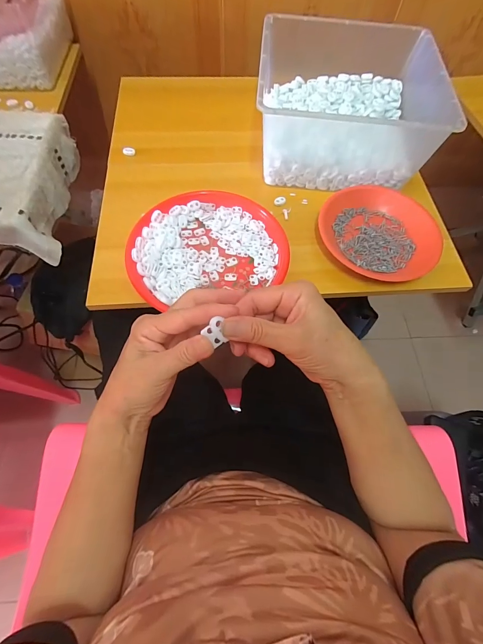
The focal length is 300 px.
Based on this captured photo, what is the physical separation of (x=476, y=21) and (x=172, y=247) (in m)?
0.965

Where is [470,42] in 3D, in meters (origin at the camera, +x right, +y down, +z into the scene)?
(0.590, -0.720, 0.782)

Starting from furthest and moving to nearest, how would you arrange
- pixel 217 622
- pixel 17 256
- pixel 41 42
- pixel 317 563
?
pixel 17 256
pixel 41 42
pixel 317 563
pixel 217 622

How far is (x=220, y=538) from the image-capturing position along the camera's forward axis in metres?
0.271

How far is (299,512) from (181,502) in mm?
129

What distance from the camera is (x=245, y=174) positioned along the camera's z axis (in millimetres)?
584

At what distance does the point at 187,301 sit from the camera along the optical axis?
0.891 feet

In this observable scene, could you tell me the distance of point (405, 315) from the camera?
977 mm

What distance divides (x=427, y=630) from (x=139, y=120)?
0.811 m

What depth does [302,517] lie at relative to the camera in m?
0.287

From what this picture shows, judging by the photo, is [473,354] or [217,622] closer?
[217,622]

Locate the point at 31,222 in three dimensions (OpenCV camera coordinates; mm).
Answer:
(-356, -169, 517)

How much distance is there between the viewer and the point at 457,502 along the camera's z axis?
1.161 ft

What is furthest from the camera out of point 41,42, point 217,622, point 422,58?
point 41,42

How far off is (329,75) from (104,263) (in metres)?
0.564

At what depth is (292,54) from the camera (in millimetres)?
570

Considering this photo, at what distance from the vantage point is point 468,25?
753 millimetres

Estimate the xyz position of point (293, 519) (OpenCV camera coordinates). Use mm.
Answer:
(48, 184, 283)

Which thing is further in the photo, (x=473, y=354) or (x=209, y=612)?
(x=473, y=354)

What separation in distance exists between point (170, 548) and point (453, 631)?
221 millimetres

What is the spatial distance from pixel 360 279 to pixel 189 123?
18.75 inches

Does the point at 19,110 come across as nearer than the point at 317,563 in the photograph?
No

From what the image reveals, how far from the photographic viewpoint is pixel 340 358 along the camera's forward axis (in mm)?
231
